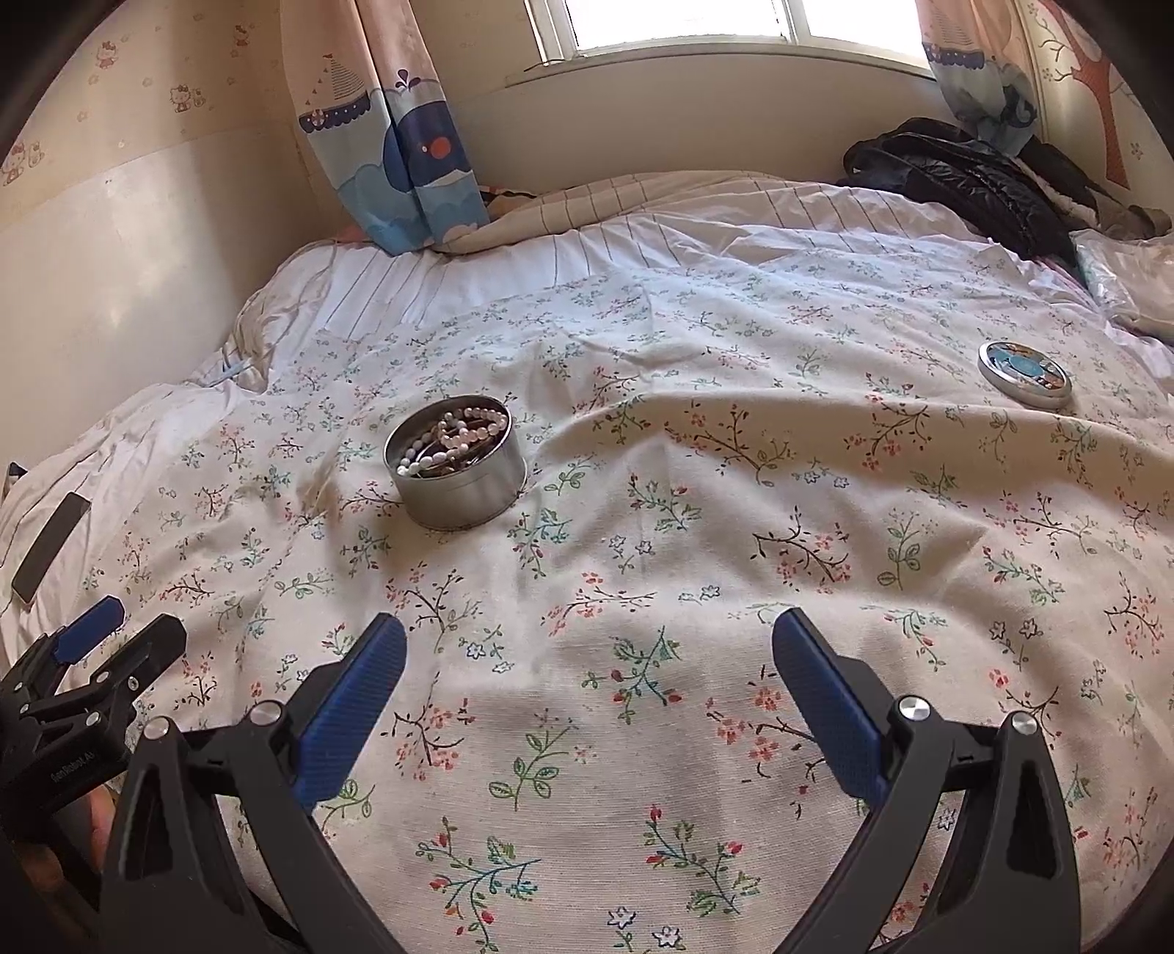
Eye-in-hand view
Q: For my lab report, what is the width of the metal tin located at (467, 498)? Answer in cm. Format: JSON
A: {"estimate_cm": 8.9}
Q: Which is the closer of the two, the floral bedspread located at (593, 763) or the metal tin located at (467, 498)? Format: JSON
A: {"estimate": "floral bedspread"}
